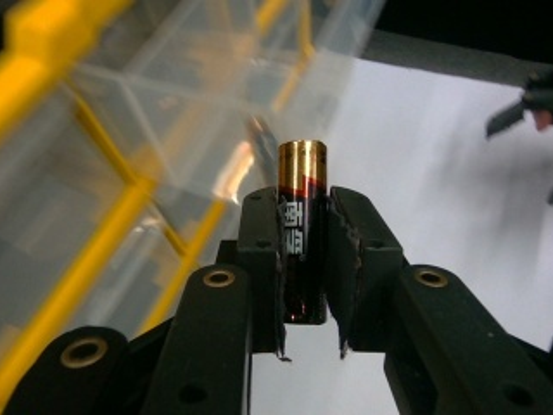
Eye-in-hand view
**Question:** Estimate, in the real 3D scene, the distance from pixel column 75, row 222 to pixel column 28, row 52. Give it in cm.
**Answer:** Around 8.1 cm.

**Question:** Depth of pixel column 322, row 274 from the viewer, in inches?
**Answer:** Its depth is about 3.6 in.

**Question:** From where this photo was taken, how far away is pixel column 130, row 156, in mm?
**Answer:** Approximately 188 mm.

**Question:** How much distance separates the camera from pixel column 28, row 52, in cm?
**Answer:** Somewhere near 12.9 cm.

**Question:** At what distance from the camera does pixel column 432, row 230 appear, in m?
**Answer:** 0.416 m, roughly.

